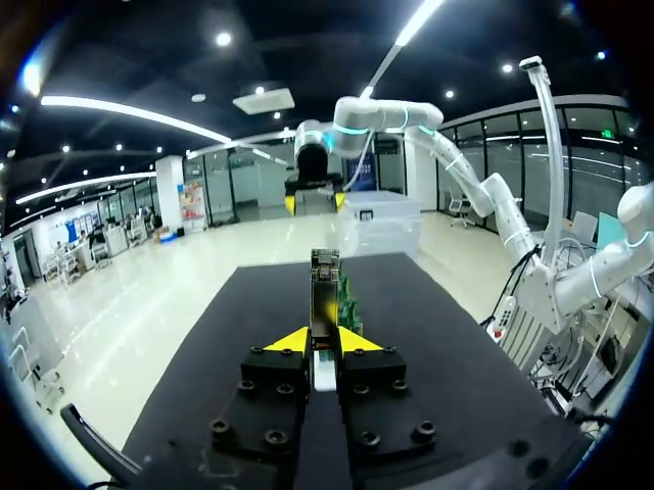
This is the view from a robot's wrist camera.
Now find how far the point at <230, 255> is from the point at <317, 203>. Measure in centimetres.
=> 305.7 cm.
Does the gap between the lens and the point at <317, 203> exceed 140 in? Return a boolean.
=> True
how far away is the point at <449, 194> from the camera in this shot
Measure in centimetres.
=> 490.0 cm.
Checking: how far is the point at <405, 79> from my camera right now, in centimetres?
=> 251.6 cm.
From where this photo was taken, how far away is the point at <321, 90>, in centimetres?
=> 309.4 cm.
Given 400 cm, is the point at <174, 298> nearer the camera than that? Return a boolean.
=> True
